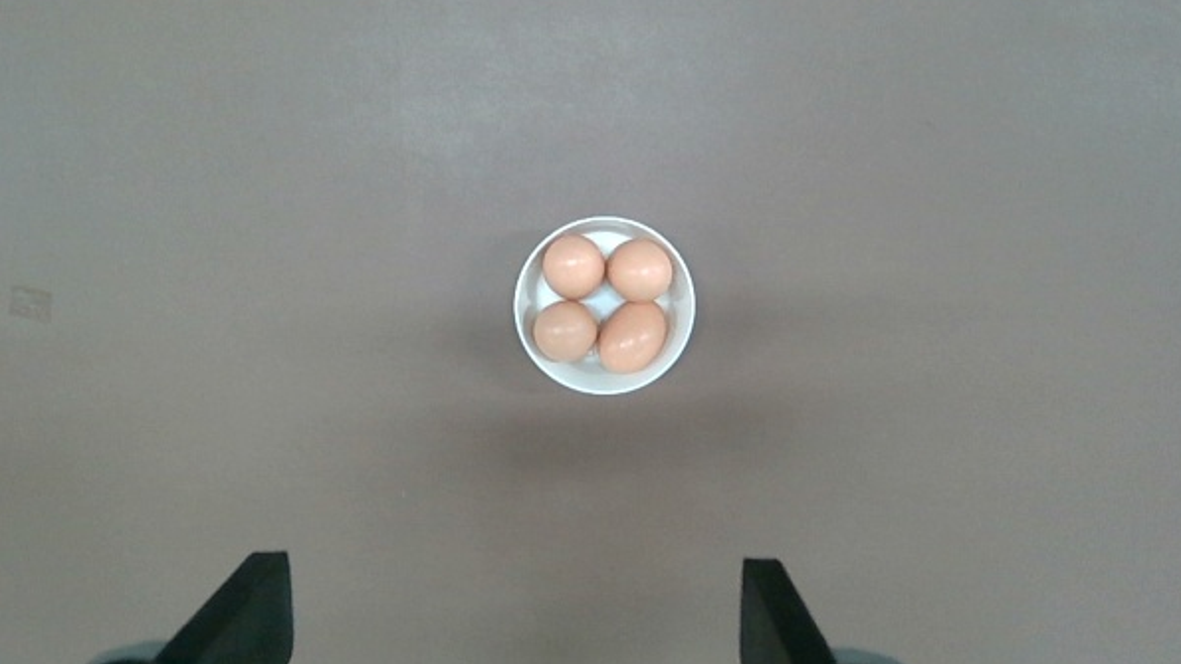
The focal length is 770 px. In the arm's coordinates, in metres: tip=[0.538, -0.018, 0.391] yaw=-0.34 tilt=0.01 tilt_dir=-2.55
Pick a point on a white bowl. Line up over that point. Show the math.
White bowl: pixel (528, 314)
Going straight down, the gripper lands at: (555, 320)
Gap right in the image ≈ -0.018 m
Gap up in the image ≈ 0.001 m
Image right, in the arm's axes = (cos(yaw), sin(yaw)) = (cos(-0.34), sin(-0.34)) = (0.943, -0.333)
Image up, in the arm's axes = (-sin(yaw), cos(yaw)) = (0.333, 0.943)
Move = gap right · image right + gap up · image up = -0.018 · (0.943, -0.333) + 0.001 · (0.333, 0.943) = (-0.017, 0.007) m
Target = tip + move = (0.538, -0.018) + (-0.017, 0.007) = (0.521, -0.011) m
Distance to move = √((-0.017)² + 0.007²) = 0.018 m
Lined up to begin with (within 0.02 m)? 0.018 < 0.02, so yes
